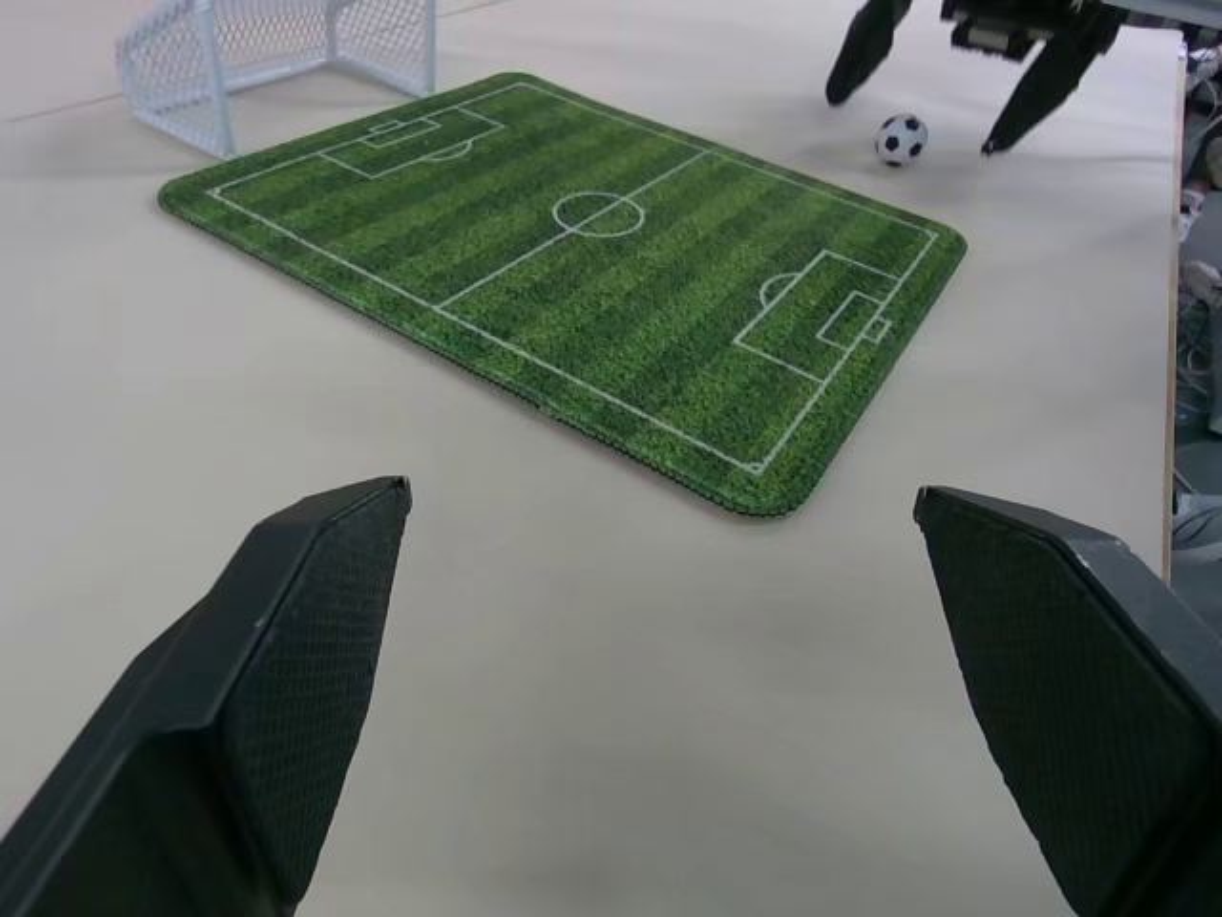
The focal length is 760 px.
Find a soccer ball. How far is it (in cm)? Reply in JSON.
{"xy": [902, 138], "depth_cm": 33.8}
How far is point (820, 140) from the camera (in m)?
0.356
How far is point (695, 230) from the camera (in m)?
0.271
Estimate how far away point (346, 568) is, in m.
0.078
